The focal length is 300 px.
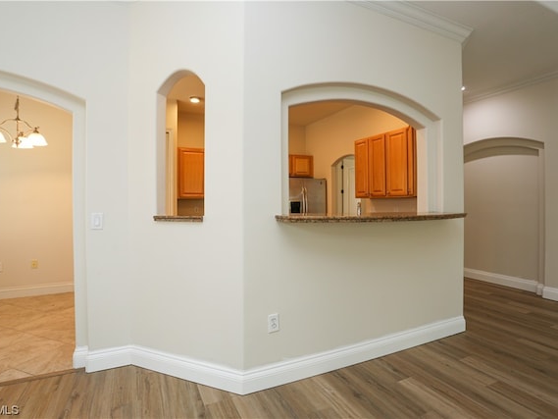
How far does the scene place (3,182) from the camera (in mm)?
3899

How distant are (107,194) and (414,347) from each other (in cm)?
294

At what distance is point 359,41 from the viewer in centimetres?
248

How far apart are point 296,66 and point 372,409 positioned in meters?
2.38

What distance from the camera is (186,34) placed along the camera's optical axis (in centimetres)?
218

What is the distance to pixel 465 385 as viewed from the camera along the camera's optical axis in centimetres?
214

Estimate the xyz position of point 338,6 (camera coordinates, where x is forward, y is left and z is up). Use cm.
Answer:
(237, -47, 161)

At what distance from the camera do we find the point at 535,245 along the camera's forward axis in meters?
4.43

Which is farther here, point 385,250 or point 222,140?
point 385,250

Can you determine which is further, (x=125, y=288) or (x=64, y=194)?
(x=64, y=194)

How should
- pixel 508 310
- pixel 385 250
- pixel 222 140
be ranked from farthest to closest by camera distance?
pixel 508 310, pixel 385 250, pixel 222 140

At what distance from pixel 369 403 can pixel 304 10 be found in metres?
2.79

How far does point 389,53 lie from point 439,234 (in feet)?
5.67

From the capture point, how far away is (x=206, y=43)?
6.94ft

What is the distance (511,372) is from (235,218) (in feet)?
7.78

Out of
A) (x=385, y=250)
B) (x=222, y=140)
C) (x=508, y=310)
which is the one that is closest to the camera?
(x=222, y=140)

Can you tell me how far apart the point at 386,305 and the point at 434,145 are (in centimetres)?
162

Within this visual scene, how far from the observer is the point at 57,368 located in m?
2.28

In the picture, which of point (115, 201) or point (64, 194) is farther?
point (64, 194)

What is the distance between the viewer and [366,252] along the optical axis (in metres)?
2.51

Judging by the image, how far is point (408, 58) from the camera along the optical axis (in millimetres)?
2743

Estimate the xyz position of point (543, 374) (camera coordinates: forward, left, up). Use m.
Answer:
(2.29, -1.97, -1.23)

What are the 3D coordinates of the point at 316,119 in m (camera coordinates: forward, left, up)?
(5.92, -0.73, 1.79)
